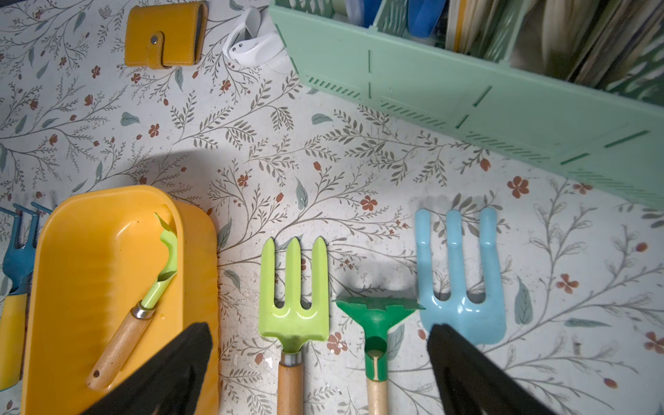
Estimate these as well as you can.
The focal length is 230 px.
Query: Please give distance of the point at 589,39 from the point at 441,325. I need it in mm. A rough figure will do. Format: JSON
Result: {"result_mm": 187}
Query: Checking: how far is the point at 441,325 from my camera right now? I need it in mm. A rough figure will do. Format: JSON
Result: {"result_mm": 89}
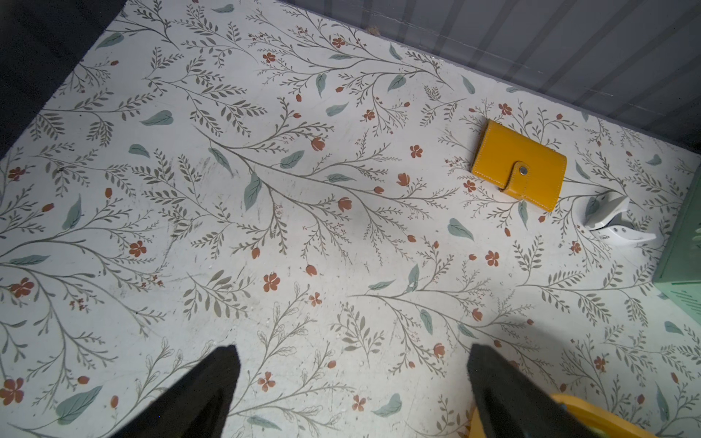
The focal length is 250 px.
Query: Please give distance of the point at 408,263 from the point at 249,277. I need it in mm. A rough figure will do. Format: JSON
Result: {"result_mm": 160}
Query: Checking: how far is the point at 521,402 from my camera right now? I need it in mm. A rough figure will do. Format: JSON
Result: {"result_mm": 69}
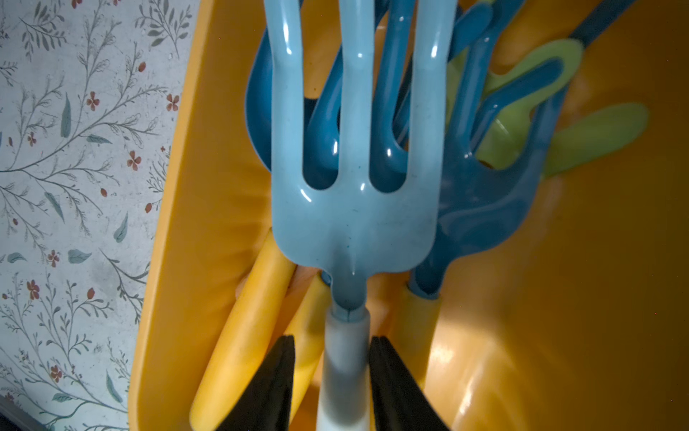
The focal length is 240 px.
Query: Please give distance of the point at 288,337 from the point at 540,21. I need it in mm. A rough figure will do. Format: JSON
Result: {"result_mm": 149}
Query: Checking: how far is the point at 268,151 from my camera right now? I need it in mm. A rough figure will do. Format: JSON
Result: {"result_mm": 103}
